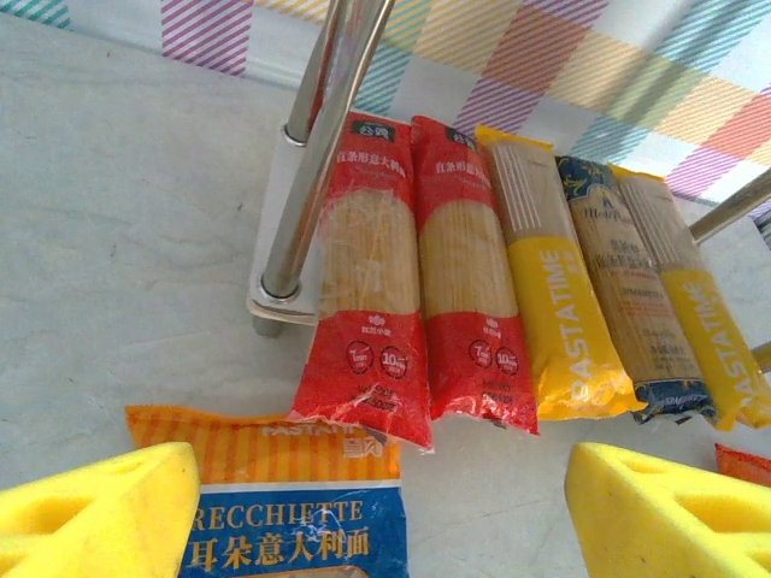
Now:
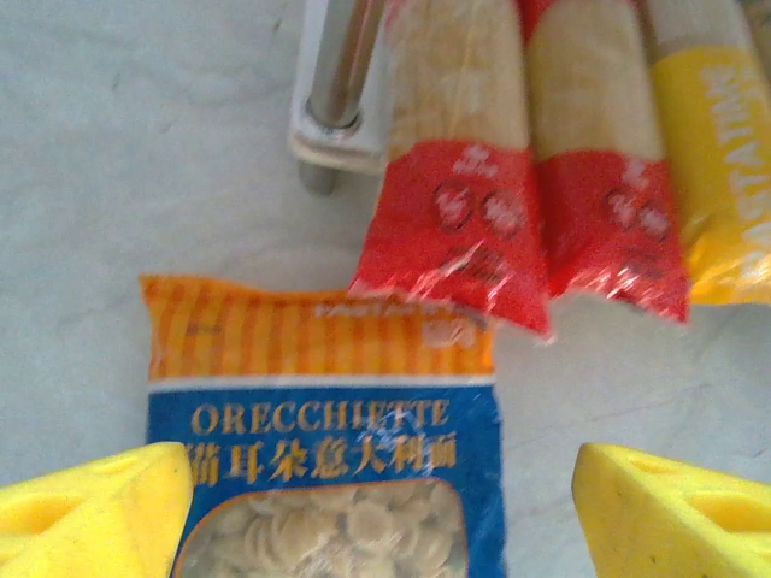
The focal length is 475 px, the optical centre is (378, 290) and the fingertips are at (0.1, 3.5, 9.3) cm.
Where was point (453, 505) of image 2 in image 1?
out of view
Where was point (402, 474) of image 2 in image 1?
[326, 562]
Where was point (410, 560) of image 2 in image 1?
out of view
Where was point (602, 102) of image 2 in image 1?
[469, 278]
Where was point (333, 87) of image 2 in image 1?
[279, 272]
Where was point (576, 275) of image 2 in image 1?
[451, 402]
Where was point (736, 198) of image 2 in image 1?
[564, 342]
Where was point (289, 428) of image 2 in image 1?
[239, 526]
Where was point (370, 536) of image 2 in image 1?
out of view
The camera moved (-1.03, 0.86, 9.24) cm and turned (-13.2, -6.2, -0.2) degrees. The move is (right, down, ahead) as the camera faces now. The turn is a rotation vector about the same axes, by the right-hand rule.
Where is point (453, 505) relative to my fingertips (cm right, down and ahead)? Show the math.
In image 1: out of view, so can't triangulate
Estimated depth ≈ 22.2 cm
Right of the camera = (x − centre x) × depth / focal length = (453 − 378) × 22.2 / 475 = 3.5 cm
Down from the camera = (y − centre y) × depth / focal length = (505 − 290) × 22.2 / 475 = 10.0 cm
Offset = (right, down, depth) − fingertips = (3.5, 10.0, 22.2) − (0.1, 3.5, 9.3) = (3.4, 6.5, 12.9) cm
Would the fingertips close on that exact spot? no
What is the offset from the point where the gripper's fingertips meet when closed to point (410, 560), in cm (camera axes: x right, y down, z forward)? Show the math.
In image 1: out of view, so can't triangulate
Estimated depth ≈ 21.2 cm
Right of the camera ≈ 1.4 cm
Down from the camera ≈ 12.2 cm
Offset = (right, down, depth) − fingertips = (1.4, 12.2, 21.2) − (0.1, 3.5, 9.3) = (1.3, 8.7, 11.9) cm
Would the fingertips close on that exact spot? no
